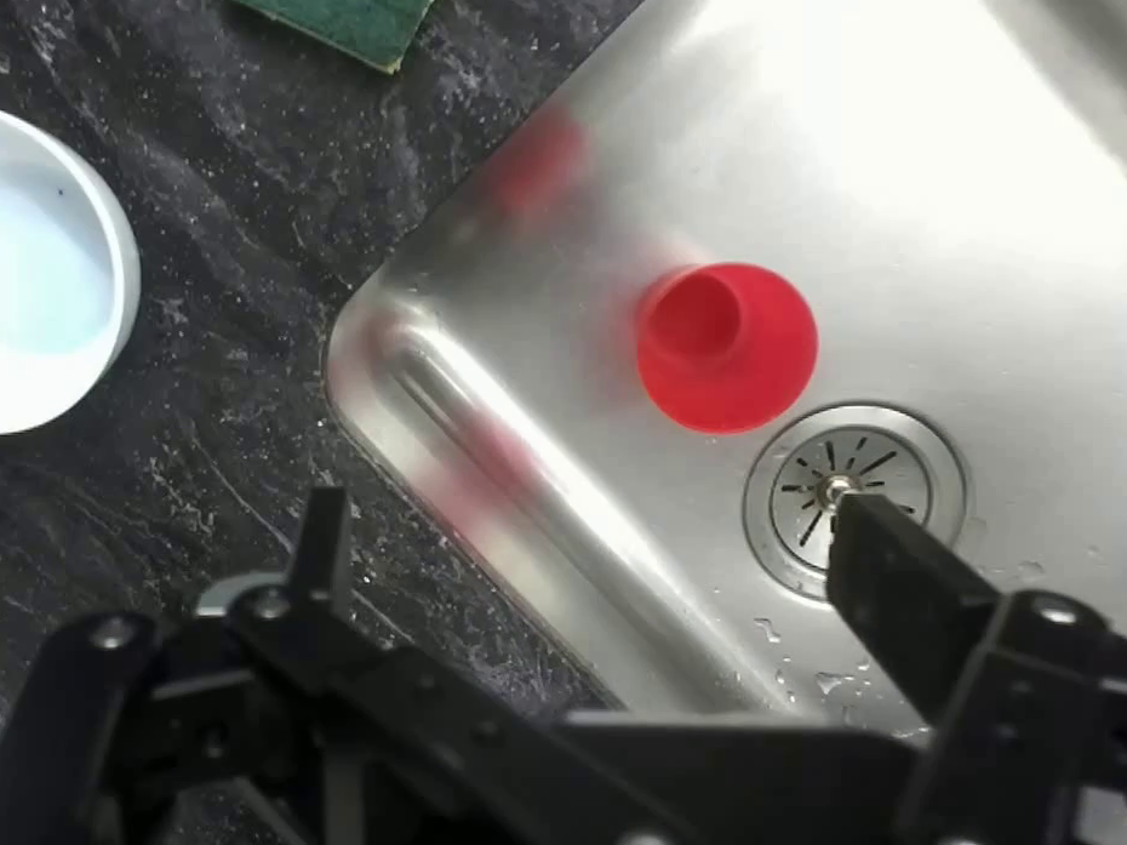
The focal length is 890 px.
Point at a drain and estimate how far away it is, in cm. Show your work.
Pixel: (856, 449)
Opposite edges: (748, 534), (950, 449)
Span in pixels = √((950 − 748)² + (534 − 449)²) = 219 px
Real span ≈ 11.5 cm
Distance from the camera = focal length × real span ÷ span in pixels = 890 × 11.5 ÷ 219 = 46.7 cm
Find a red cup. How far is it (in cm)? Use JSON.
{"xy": [727, 325], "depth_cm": 47.0}
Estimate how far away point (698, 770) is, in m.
0.089
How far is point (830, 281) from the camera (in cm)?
46.4
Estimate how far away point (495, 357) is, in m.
0.474
